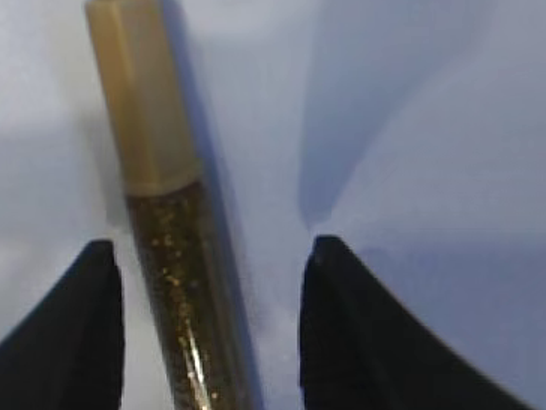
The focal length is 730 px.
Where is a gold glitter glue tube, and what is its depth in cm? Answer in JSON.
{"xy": [174, 271], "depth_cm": 12.4}
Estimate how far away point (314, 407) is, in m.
0.109
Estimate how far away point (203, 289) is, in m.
0.127
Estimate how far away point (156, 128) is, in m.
0.117
